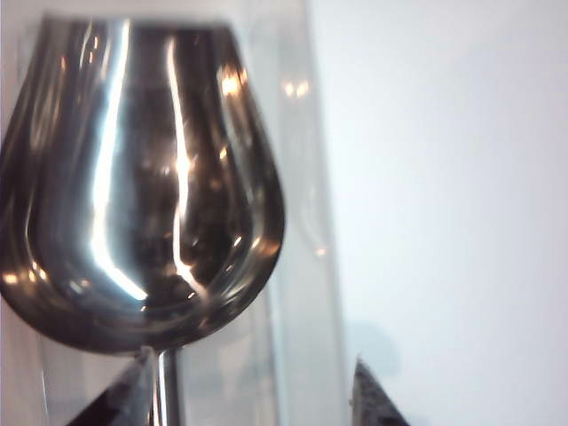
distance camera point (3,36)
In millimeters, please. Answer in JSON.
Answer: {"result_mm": 204}
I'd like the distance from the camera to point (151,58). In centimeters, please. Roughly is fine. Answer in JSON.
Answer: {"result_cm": 20}
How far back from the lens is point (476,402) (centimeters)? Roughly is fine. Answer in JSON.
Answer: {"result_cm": 25}
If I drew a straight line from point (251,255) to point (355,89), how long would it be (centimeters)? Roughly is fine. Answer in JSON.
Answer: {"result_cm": 12}
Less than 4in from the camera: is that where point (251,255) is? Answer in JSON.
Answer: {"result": false}
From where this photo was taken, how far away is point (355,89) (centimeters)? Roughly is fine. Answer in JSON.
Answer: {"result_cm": 24}
